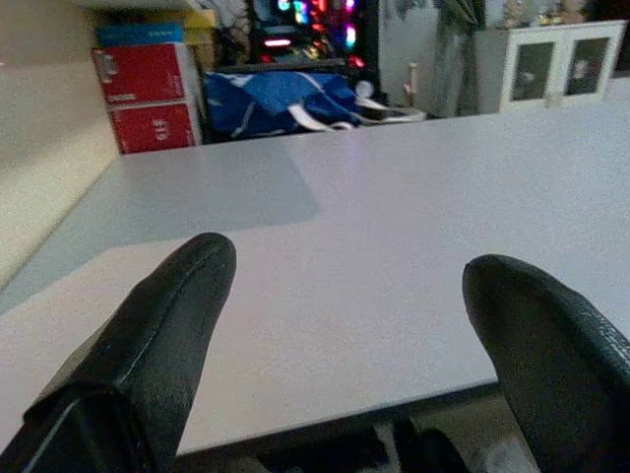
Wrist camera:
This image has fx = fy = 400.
Input: which one is more distant the spot at pixel (20, 365) or the spot at pixel (68, 205)
Output: The spot at pixel (68, 205), it's more distant.
Input: Tell me the depth offset from the spot at pixel (144, 304) to the spot at pixel (473, 274). Measure in cm.
Output: That's about 3.0cm.
Input: Estimate how far from the lens the spot at pixel (554, 414) is. Measure in cm.
Output: The camera is 7.1cm from the spot at pixel (554, 414).
